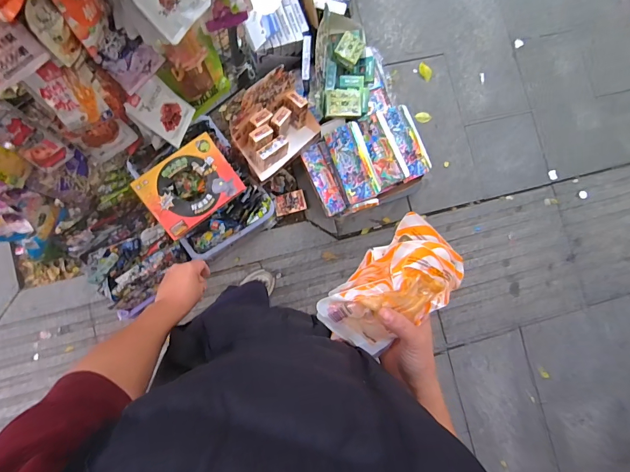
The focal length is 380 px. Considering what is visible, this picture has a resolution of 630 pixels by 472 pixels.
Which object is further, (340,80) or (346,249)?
(346,249)

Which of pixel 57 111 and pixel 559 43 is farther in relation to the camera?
pixel 559 43

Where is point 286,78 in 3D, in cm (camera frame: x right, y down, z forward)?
(-9.3, -50.1, 120.5)

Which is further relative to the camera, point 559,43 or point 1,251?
point 559,43

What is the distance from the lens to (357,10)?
151.4 centimetres

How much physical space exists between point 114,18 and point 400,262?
27.88 inches

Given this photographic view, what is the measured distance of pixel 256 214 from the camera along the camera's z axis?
48.02 inches

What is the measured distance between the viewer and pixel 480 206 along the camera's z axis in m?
1.55

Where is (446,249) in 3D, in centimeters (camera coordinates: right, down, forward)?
(14.3, 1.5, 41.9)

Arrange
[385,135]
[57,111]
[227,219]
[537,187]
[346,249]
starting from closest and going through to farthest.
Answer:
[57,111], [227,219], [385,135], [346,249], [537,187]

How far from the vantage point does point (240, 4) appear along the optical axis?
2.787ft

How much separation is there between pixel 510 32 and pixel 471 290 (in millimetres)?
1102

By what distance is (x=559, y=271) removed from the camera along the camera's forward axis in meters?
1.58

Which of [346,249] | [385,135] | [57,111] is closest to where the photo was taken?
[57,111]

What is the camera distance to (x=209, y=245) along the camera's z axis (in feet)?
3.83

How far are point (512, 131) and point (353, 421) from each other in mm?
1663

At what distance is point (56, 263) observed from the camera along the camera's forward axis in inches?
51.46

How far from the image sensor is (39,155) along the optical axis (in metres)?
0.81

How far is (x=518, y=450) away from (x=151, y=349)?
1607 millimetres

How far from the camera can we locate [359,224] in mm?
1458

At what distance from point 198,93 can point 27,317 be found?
97.4cm

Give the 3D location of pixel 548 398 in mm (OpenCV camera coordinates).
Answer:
(936, 655, 1562)

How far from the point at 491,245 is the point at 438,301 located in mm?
1277
